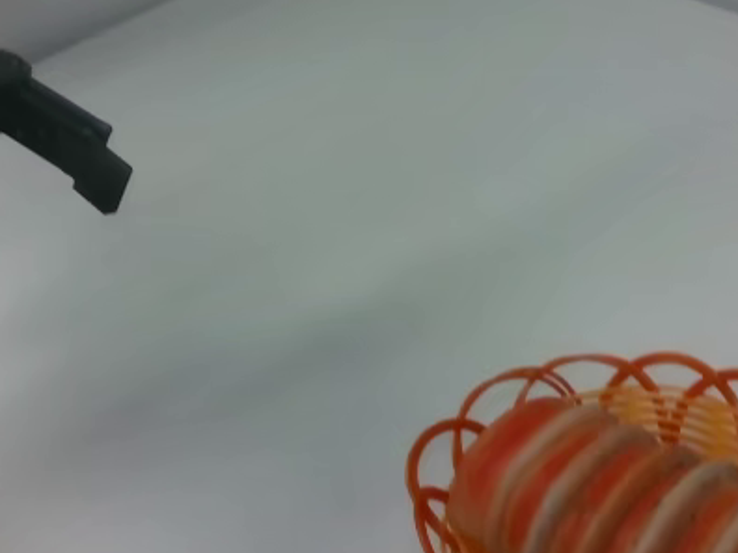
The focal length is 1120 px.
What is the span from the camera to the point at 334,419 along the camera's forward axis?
0.451 m

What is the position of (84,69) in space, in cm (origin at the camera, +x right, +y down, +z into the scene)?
(-20.8, -15.1, 81.9)

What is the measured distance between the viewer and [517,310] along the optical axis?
47.3cm

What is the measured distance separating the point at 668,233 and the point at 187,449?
0.221 meters

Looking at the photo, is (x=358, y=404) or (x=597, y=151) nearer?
(x=358, y=404)

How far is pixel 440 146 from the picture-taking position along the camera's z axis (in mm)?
593

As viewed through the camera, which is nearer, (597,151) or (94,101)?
(597,151)

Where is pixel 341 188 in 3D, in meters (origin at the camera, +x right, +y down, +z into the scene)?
(-0.014, -0.046, 0.587)

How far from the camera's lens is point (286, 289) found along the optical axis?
53.0 centimetres

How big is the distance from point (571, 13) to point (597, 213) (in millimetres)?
205

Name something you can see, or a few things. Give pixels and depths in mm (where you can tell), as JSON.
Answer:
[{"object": "basket", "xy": [451, 498]}, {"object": "bench", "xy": [295, 283], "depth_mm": 532}]

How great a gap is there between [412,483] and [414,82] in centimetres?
34.8

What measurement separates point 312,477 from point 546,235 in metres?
0.159

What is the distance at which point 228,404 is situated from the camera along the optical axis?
1.563ft

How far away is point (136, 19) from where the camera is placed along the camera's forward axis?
0.868 m

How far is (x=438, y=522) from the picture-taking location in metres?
0.350

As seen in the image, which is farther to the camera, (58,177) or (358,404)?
(58,177)

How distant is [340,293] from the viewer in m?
0.516
